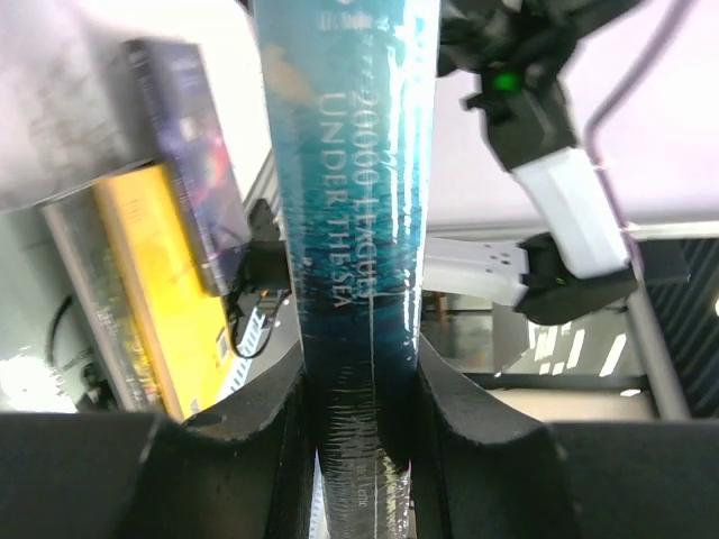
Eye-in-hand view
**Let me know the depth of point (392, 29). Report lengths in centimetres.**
around 6.6 centimetres

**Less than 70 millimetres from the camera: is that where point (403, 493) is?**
nope

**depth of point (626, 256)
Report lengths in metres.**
around 0.431 metres

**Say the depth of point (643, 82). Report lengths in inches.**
around 24.9 inches

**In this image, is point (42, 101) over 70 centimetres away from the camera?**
nope

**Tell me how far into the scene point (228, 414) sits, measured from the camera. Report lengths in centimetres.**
around 7.4 centimetres

